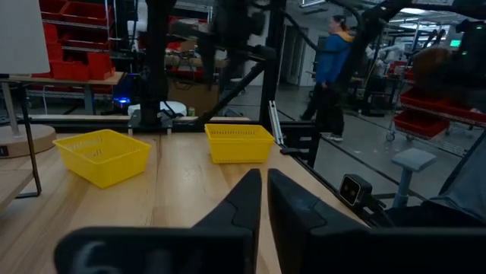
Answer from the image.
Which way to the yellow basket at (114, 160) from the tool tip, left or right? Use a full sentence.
To reach the yellow basket at (114, 160), the hand has to go left.
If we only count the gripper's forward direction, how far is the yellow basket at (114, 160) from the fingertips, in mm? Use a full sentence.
The yellow basket at (114, 160) lies ahead of the gripper tips, along the gripper axis, by 290 millimetres.
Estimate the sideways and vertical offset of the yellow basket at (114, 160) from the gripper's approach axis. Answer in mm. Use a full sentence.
Aligning the claw with the yellow basket at (114, 160) in the gripper's own frame takes 238 millimetres to the left and 125 millimetres down.
